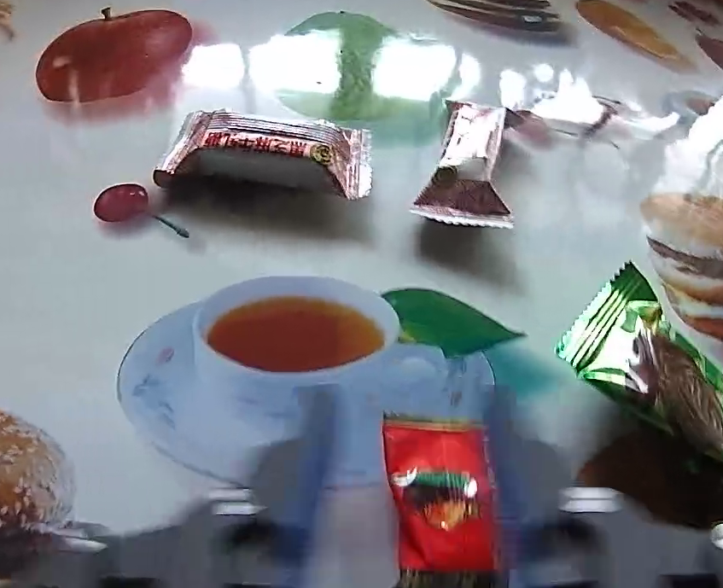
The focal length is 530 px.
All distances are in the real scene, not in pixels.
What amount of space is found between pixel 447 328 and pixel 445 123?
97 millimetres

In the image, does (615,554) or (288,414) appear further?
(288,414)

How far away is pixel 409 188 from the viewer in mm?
189

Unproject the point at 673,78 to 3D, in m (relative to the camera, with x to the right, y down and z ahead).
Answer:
(0.196, -0.136, 0.269)

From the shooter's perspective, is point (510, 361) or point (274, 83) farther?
point (274, 83)

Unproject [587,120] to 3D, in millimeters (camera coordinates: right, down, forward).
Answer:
(109, -84, 227)

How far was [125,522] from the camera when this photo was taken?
12.0cm

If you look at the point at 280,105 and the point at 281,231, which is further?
the point at 280,105

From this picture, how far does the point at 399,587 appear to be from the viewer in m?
0.11

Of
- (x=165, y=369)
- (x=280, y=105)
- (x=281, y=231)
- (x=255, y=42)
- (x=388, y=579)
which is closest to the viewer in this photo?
(x=388, y=579)

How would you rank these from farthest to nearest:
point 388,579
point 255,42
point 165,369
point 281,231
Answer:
1. point 255,42
2. point 281,231
3. point 165,369
4. point 388,579

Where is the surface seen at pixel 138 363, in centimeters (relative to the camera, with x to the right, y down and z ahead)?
(-6.5, 2.1, 14.4)

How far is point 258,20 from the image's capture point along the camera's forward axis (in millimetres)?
239

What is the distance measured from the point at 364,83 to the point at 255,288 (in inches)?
4.44

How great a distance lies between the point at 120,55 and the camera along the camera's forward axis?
0.708 feet

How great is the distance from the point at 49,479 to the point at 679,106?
0.34 m

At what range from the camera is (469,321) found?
0.16 meters

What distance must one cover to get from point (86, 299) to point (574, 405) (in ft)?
0.51

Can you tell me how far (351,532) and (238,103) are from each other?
16.7 cm

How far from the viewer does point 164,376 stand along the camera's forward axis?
14.3 cm

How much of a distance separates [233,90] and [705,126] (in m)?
0.26

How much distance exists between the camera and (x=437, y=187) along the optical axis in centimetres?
17.6

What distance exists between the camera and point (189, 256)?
16.4cm
